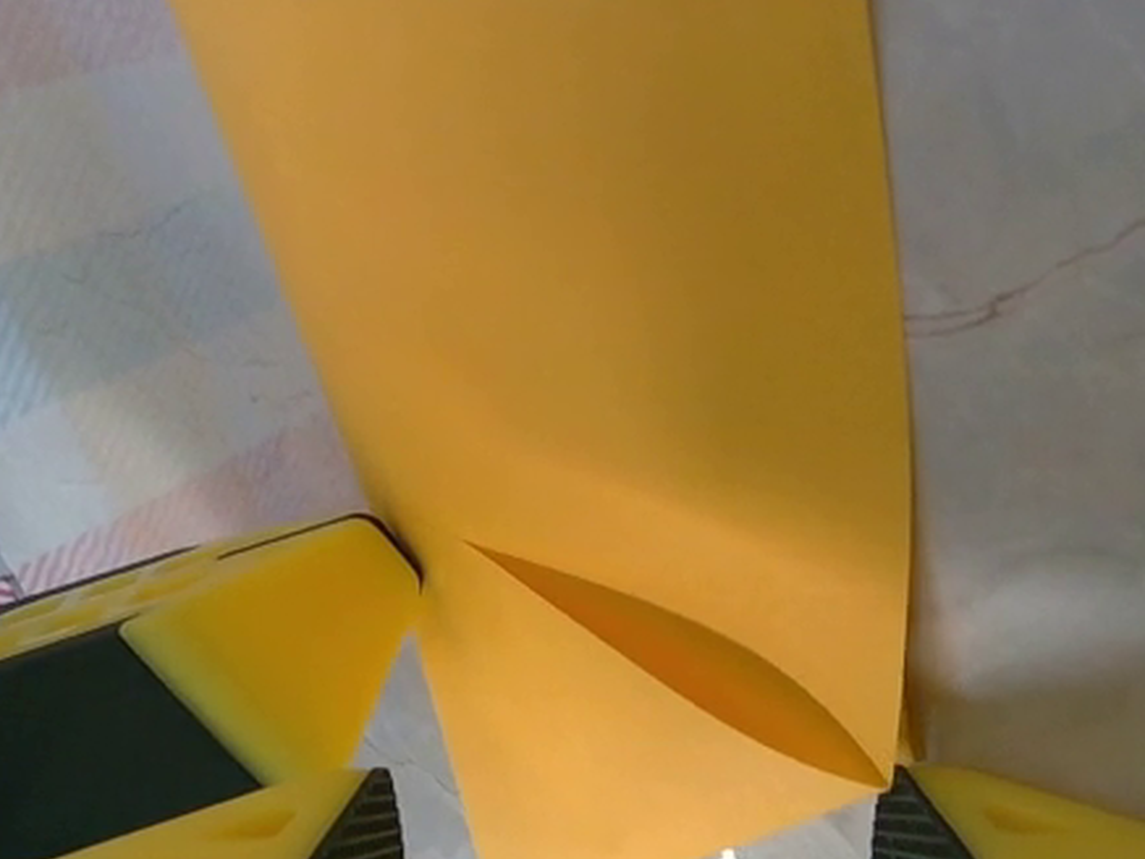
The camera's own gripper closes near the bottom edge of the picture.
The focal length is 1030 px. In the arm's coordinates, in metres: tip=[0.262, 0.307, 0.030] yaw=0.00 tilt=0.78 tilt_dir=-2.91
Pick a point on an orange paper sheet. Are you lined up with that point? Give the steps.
Orange paper sheet: at (530, 48)
Going straight down, the gripper lands at: (766, 697)
Gap right in the picture ~ -0.030 m
Gap up in the picture ~ 0.058 m
Picture right, in the arm's axes = (cos(yaw), sin(yaw)) = (cos(0.00), sin(0.00)) = (1.000, 0.000)
Picture up, in the arm's axes = (-sin(yaw), cos(yaw)) = (0.000, 1.000)
Move = gap right * picture right + gap up * picture up = -0.030 * (1.000, 0.000) + 0.058 * (0.000, 1.000) = (-0.030, 0.058) m
Goal = tip + move = (0.262, 0.307) + (-0.030, 0.058) = (0.232, 0.365) m
Distance to move = sqrt((-0.030)**2 + 0.058**2) = 0.065 m
Lined up (within 0.02 m)? 0.065 >= 0.02, so no
